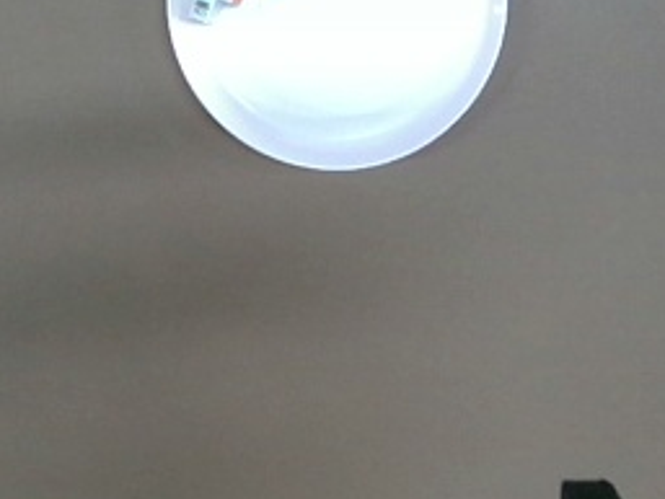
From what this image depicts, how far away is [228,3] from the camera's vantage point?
0.537 m

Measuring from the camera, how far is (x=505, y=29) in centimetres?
55.1

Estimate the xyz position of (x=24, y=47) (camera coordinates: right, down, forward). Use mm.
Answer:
(-176, -115, 561)

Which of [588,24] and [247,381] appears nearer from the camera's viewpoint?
[588,24]

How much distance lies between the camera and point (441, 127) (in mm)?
549

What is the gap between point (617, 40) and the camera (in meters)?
0.551

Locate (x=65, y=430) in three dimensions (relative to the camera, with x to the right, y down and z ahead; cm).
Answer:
(-16.2, 10.8, 62.2)

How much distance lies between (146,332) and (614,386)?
10.99 inches

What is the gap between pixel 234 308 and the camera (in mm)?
598

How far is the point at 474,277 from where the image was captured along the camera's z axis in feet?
1.932

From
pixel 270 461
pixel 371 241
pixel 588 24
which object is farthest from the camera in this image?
pixel 270 461

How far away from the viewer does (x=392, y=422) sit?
0.614 metres

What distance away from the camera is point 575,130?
56.5 centimetres

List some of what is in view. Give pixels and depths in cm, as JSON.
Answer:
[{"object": "pink plate", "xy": [363, 32], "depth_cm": 55.1}]

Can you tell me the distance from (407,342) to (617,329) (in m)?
0.123

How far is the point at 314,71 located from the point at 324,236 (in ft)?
0.317

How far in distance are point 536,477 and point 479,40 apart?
0.873ft

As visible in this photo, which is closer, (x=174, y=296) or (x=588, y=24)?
(x=588, y=24)
